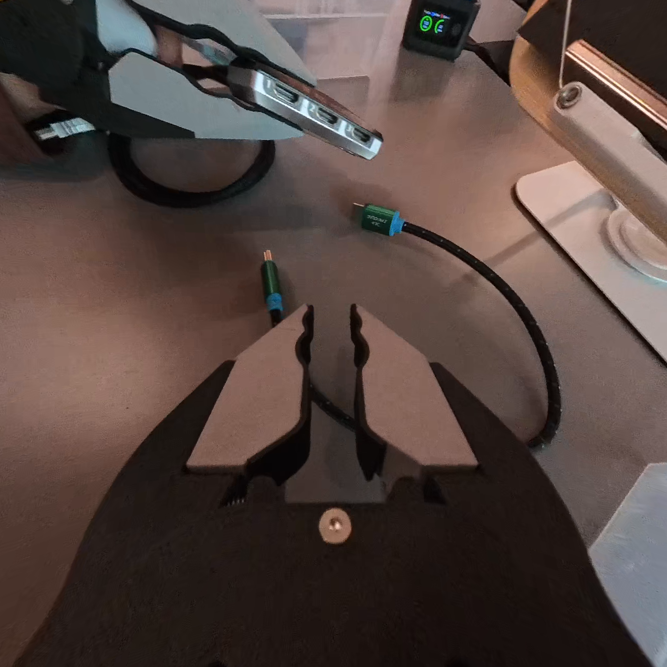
Which of point column 567, row 446 and point column 409, row 351 is at the greater distance from the camera? -> point column 567, row 446
Need depth of point column 382, row 242 from the camera. -> 22.7 cm
In this picture, how far from the camera is the switch at column 317, row 115? -> 16.3 cm
How far do you reckon the switch at column 317, row 115 is from point column 409, row 351? -> 15.2 cm
Depth reading at the table at column 108, row 288? -> 18.2 cm
Depth check: which is nearer the camera, point column 379, row 18 or point column 467, row 430? -> point column 467, row 430
For the log: distance between the table at column 108, row 288 and point column 467, row 430? -> 21.8 cm
Give an estimate of the distance between point column 382, row 242 and point column 497, row 197. -> 13.4 cm
